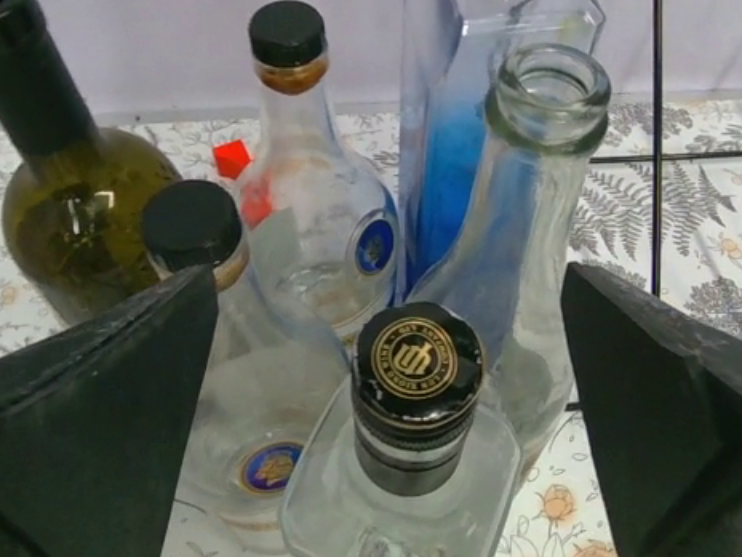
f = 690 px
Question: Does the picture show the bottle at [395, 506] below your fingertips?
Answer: Yes.

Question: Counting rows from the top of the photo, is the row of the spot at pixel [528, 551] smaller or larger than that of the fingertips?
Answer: Larger.

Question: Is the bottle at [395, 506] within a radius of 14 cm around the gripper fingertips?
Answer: Yes.

